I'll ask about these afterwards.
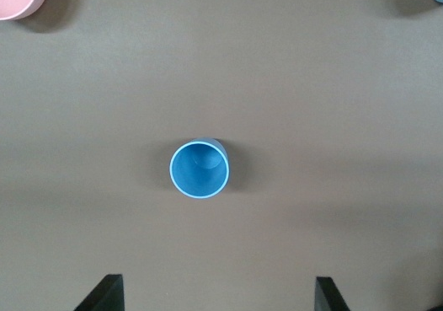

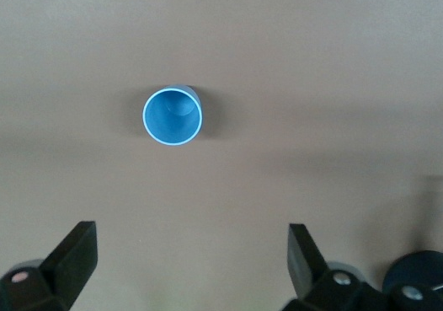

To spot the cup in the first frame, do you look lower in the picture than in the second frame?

yes

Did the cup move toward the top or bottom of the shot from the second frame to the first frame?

bottom

